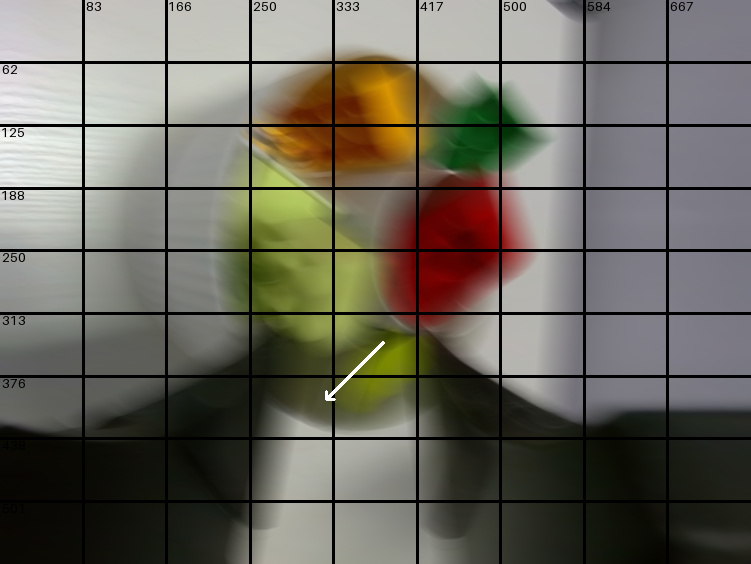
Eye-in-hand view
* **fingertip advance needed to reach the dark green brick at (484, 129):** 10 centimetres
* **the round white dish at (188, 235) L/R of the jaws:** left
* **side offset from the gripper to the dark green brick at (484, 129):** 6 centimetres to the right
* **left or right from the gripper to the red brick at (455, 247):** right
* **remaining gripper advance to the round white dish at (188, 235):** 3 centimetres
